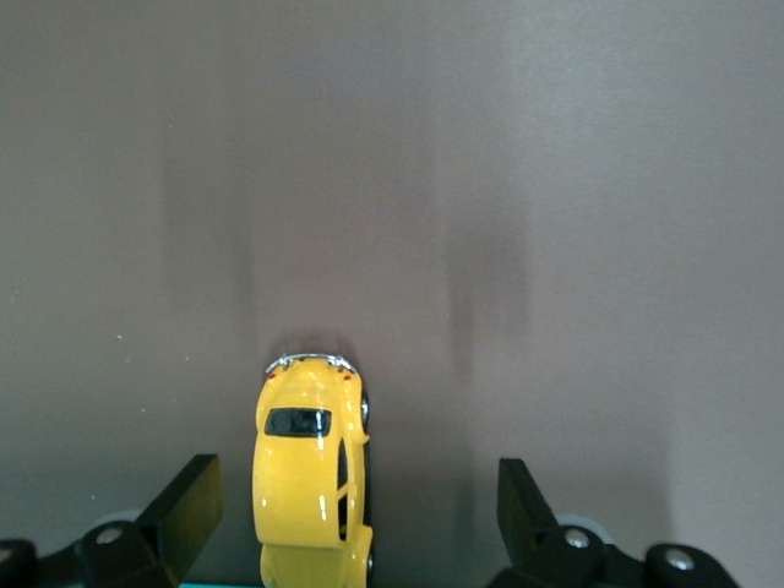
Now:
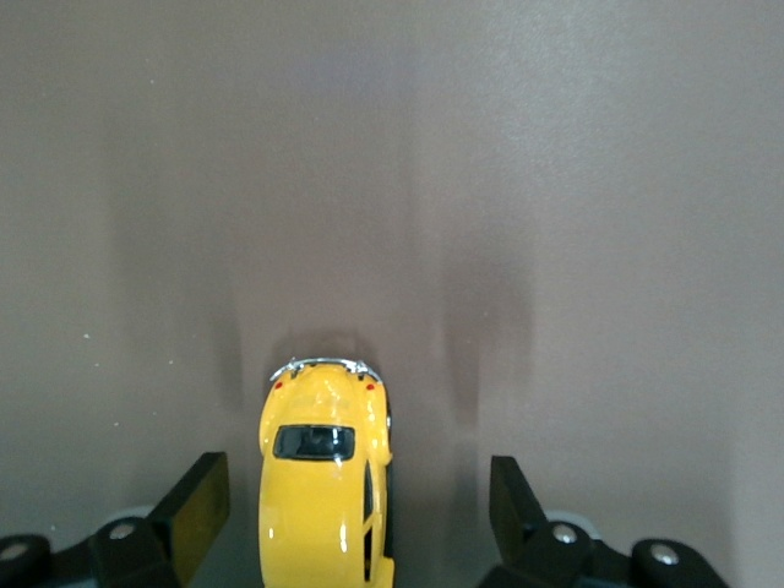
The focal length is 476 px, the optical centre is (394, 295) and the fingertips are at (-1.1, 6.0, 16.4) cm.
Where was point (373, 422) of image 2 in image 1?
[349, 407]
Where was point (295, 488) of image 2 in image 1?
[283, 461]
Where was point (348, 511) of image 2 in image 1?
[325, 481]
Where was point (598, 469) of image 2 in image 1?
[553, 454]
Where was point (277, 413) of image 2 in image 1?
[270, 399]
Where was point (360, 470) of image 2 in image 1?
[335, 446]
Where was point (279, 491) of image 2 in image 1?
[270, 465]
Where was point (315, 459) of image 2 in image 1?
[299, 436]
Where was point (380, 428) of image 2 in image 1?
[355, 412]
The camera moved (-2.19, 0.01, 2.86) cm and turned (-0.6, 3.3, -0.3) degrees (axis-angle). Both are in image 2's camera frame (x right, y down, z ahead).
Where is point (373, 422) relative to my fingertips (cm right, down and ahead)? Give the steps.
In image 1: (349, 407)
Lens distortion: small
With the camera's turn undone = (349, 407) rotated by (0.6, -3.3, 0.3) degrees = (321, 402)
Parallax in x = 321 - 373 = -52 px
Pixels from centre = 321 - 394 = -73 px
Depth = (focal length · move right - pixels from centre · move ahead) / parallax = (476 · (-2.19) - (-73) · 2.86) / (-52) = (-1042.44 - (-208.78)) / (-52) = -833.66 / (-52) = 16.0 cm
Right of the camera = (x - centre x) · depth / focal length = (373 - 394) · 16.0 / 476 = -0.7 cm
Down from the camera = (y - centre y) · depth / focal length = (422 - 295) · 16.0 / 476 = 4.3 cm
Offset = (right, down, depth) - fingertips = (-0.7, 4.3, 16.0) - (-1.1, 6.0, 16.4) = (0.4, -1.7, -0.4) cm
Between the fingers? maybe
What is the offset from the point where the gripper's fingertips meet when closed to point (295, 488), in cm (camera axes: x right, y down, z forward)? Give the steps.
In image 1: (283, 461)
Lens distortion: small
With the camera's turn undone = (283, 461) rotated by (0.6, -3.3, 0.3) degrees = (253, 457)
Parallax in x = 253 - 295 = -42 px
Pixels from centre = 253 - 394 = -141 px
Depth = (focal length · move right - pixels from centre · move ahead) / parallax = (476 · (-2.19) - (-141) · 2.86) / (-42) = (-1042.44 - (-403.26)) / (-42) = -639.18 / (-42) = 15.2 cm
Right of the camera = (x - centre x) · depth / focal length = (295 - 394) · 15.2 / 476 = -3.2 cm
Down from the camera = (y - centre y) · depth / focal length = (488 - 295) · 15.2 / 476 = 6.2 cm
Offset = (right, down, depth) - fingertips = (-3.2, 6.2, 15.2) - (-1.1, 6.0, 16.4) = (-2.1, 0.2, -1.2) cm
Between the fingers? maybe
